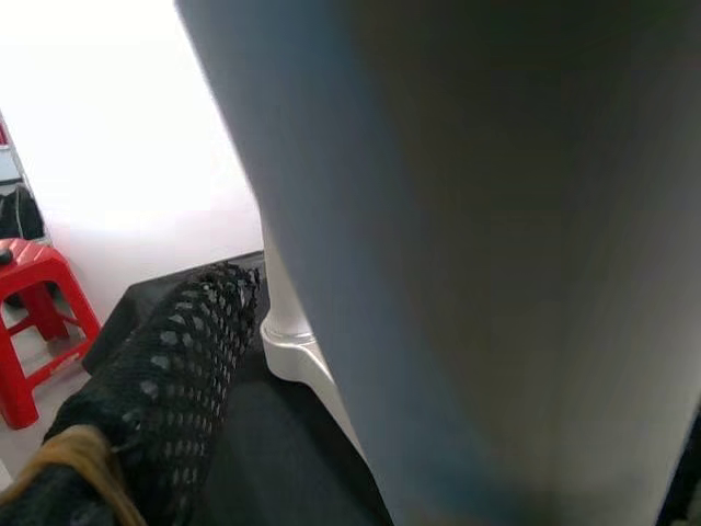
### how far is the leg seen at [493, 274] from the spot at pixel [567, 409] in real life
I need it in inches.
1.1 inches.

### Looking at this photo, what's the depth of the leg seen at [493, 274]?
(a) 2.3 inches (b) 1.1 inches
a

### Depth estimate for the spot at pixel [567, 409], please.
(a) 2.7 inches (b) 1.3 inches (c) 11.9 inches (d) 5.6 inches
a

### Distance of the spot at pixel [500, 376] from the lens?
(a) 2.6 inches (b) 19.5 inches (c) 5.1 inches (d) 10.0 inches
a

